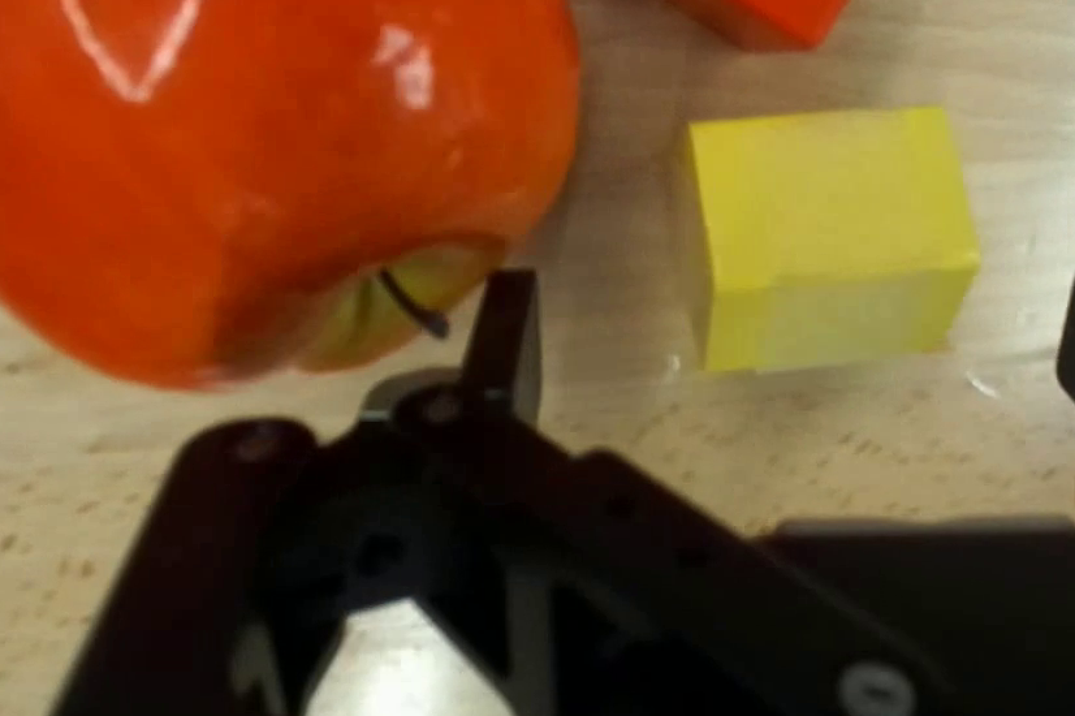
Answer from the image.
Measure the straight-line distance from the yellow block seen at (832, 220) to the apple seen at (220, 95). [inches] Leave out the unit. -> 3.2
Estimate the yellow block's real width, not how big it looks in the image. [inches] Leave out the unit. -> 1.6
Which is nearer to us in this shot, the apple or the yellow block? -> apple
